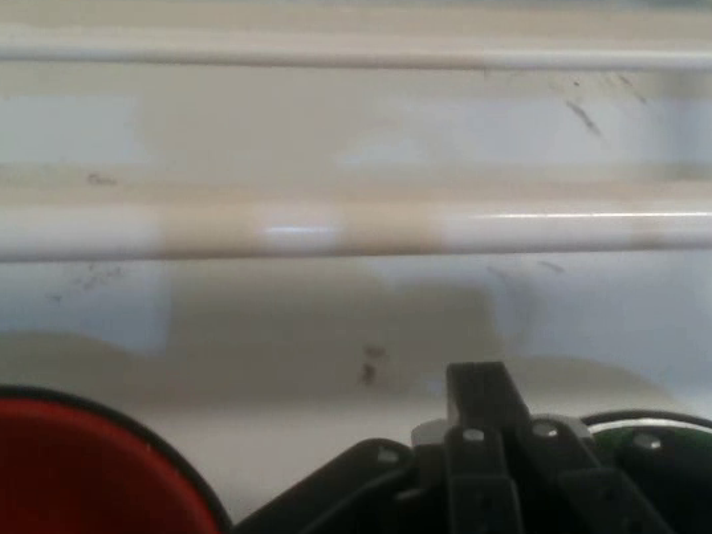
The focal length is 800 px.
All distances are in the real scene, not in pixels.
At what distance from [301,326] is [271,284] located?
0.022m

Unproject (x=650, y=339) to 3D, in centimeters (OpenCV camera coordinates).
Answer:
(12.3, 3.1, 34.0)

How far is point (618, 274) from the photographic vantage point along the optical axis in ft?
1.156

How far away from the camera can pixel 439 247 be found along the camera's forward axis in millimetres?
221

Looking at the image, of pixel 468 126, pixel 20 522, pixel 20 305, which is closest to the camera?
pixel 20 522

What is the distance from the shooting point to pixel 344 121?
37.2 centimetres

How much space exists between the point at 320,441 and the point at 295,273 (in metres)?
0.071

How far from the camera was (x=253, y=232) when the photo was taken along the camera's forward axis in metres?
0.210

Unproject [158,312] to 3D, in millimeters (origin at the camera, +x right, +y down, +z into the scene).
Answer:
(-77, 18, 313)

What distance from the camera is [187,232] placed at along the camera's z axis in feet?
0.680

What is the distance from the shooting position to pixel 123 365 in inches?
11.86

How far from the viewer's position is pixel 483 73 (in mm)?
397

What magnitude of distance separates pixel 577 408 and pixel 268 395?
0.122m

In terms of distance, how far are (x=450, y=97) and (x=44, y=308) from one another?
207 mm

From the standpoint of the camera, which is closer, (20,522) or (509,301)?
(20,522)

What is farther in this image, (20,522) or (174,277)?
(174,277)

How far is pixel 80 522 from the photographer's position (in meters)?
0.261

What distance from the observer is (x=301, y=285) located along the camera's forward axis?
12.89 inches

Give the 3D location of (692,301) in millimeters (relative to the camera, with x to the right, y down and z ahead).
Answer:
(145, 15, 352)

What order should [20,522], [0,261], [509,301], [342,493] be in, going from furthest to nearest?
[509,301], [20,522], [0,261], [342,493]

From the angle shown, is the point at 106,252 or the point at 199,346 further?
the point at 199,346

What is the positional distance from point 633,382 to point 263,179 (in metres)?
0.177

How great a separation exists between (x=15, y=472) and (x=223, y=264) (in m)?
0.114
